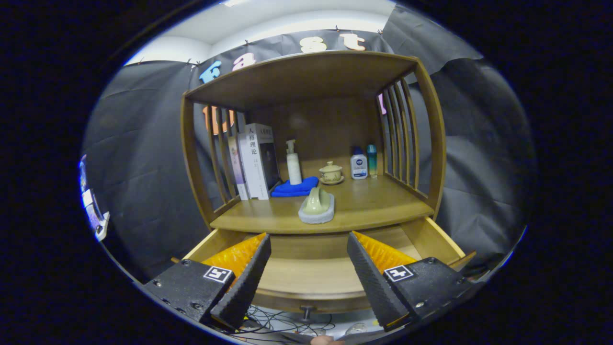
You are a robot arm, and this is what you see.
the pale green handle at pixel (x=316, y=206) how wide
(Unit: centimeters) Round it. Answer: Close to 7 cm.
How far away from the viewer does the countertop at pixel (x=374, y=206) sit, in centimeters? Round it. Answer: Depth: 33 cm.
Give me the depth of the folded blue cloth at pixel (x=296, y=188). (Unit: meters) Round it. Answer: The camera is 0.48 m from the folded blue cloth at pixel (x=296, y=188).
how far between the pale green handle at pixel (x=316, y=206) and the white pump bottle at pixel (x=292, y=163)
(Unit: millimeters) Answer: roughly 300 mm
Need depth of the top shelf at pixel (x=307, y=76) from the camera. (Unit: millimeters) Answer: Estimated at 323 mm.
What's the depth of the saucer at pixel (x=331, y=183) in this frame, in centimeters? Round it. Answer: Estimated at 53 cm.
